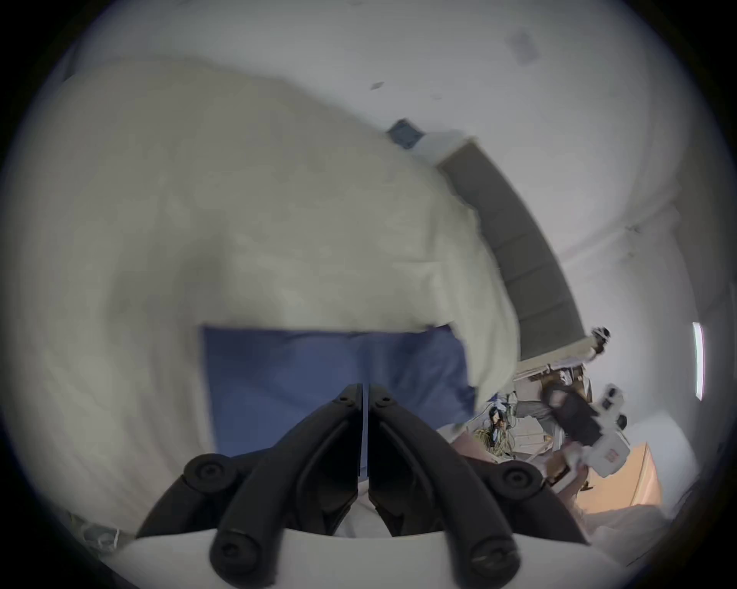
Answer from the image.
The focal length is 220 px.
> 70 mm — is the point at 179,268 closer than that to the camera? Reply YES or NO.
NO.
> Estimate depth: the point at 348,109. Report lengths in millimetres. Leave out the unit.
754
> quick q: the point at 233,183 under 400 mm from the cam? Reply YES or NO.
YES.
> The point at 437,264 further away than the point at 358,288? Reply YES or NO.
YES.
